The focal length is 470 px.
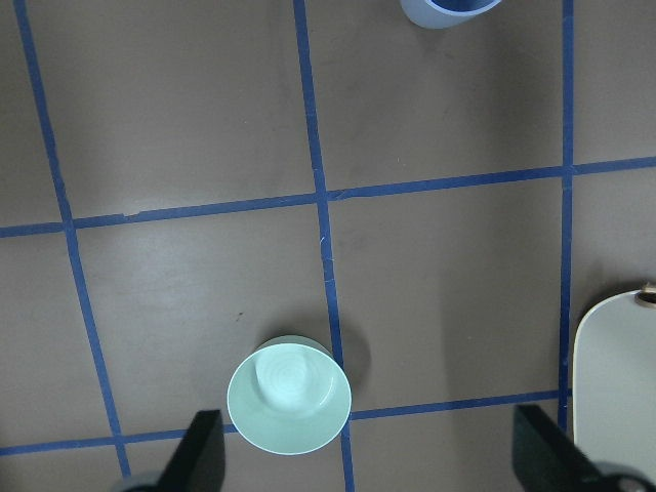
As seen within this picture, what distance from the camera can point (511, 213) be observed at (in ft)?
1.51

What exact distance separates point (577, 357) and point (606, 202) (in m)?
0.16

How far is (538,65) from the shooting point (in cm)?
43.0

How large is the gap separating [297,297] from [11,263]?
0.931 ft

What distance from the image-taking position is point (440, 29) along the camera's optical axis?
0.42 meters

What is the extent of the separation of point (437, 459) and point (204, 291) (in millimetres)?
314

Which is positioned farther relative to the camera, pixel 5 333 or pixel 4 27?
pixel 5 333

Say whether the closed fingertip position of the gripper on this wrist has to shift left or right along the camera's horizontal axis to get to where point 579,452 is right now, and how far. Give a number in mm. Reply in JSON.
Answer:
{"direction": "right", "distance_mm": 51}

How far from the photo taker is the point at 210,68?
425mm

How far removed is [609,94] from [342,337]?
13.54 inches

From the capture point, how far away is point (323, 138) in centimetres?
44.2

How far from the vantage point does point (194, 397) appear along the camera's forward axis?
1.648 ft

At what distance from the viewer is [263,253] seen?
46.7cm

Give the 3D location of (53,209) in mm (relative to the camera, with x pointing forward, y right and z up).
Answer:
(454, -269, 32)

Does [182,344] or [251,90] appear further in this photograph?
[182,344]

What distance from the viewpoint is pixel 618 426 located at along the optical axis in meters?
0.51

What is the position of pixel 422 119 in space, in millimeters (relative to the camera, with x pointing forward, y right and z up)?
(439, 82, 114)

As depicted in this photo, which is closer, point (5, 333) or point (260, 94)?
point (260, 94)

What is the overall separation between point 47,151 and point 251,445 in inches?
14.24

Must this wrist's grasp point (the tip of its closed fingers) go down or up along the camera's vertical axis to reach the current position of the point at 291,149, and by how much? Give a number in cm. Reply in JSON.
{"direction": "up", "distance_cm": 14.8}

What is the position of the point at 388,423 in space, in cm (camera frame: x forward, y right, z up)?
(51.3, 5.9, -19.6)

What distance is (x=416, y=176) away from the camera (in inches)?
17.77

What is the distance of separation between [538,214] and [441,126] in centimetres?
13.0

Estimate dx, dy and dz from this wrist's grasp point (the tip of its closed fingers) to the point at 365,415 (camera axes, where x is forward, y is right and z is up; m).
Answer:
(0.351, 0.023, -0.126)

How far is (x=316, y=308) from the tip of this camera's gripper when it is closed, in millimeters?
323
